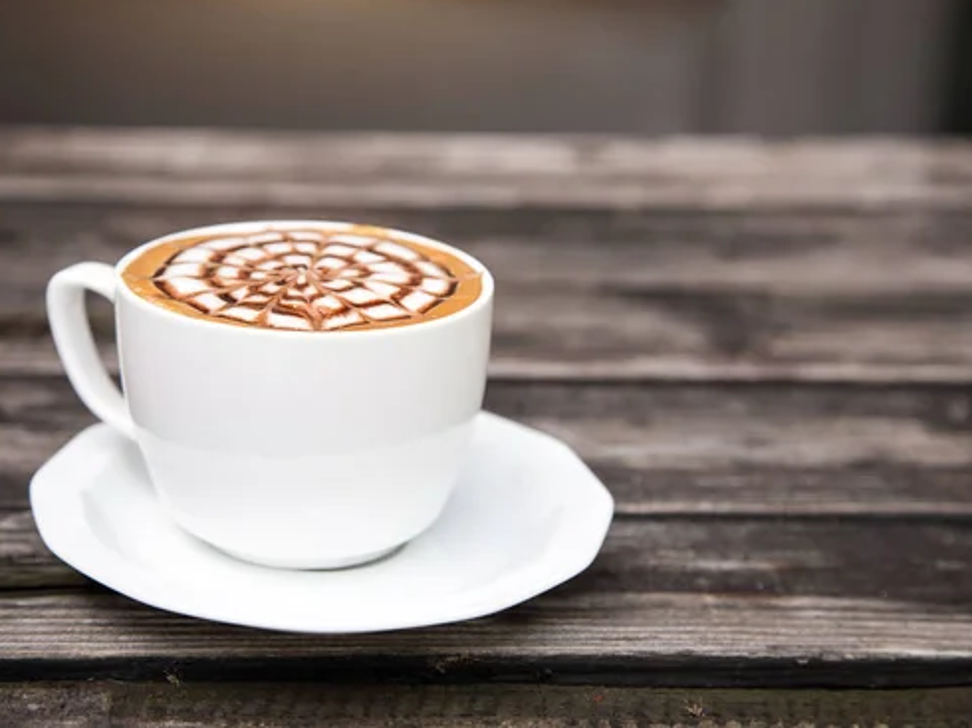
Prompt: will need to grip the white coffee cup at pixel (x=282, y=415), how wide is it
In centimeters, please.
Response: About 10.3 centimeters

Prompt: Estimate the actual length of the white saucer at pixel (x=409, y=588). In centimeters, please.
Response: About 14.7 centimeters

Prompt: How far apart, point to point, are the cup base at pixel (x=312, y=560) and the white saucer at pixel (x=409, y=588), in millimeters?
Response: About 26 millimeters

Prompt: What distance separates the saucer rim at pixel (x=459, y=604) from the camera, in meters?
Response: About 0.494 meters

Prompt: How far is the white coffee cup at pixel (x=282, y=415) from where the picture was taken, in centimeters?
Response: About 50.5 centimeters

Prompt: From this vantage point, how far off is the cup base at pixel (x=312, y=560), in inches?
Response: About 20.6 inches

